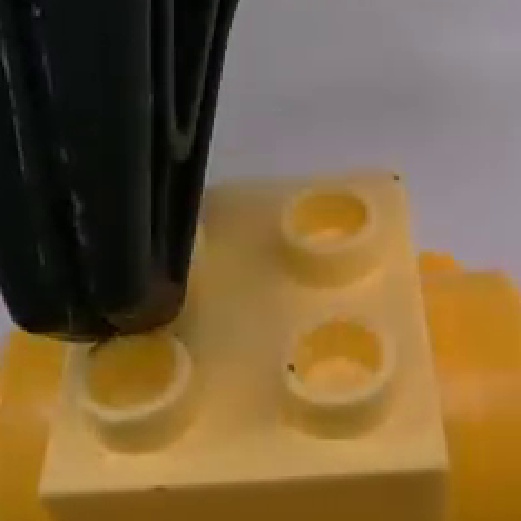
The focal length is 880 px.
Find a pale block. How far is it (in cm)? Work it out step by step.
Pixel: (257, 504)
Edges: (57, 403), (436, 377)
Size in pixels = sqrt((436 - 57)^2 + (403 - 377)^2) = 380 px
Real size ≈ 3.3 cm
Distance = focal length * real size / size in pixels = 880 * 3.3 / 380 = 7.6 cm
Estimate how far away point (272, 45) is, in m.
0.175
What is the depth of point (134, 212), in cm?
6.3
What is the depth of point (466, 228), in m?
0.139
